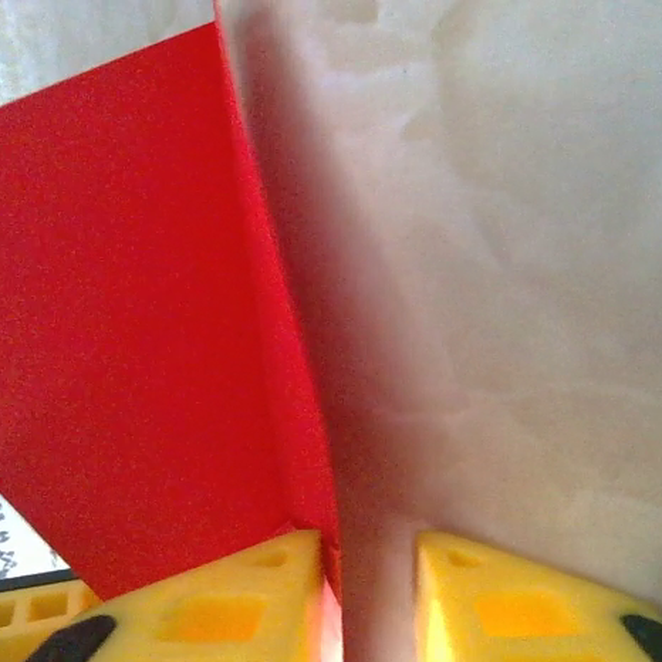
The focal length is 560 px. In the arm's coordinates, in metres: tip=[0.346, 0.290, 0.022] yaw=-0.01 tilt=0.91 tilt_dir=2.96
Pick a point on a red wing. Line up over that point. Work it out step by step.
Red wing: at (97, 313)
Where the gripper would land: (416, 533)
Error right in the image ≈ -0.050 m
Error up in the image ≈ 0.035 m
Image right, in the arm's axes = (cos(yaw), sin(yaw)) = (cos(-0.01), sin(-0.01)) = (1.000, -0.010)
Image up, in the arm's axes = (-sin(yaw), cos(yaw)) = (0.010, 1.000)
Move = error right · image right + error up · image up = -0.050 · (1.000, -0.010) + 0.035 · (0.010, 1.000) = (-0.050, 0.036) m
Target = tip + move = (0.346, 0.290) + (-0.050, 0.036) = (0.296, 0.326) m
Distance to move = √((-0.050)² + 0.036²) = 0.062 m
Lined up already (within 0.02 m)? 0.062 ≥ 0.02, so no
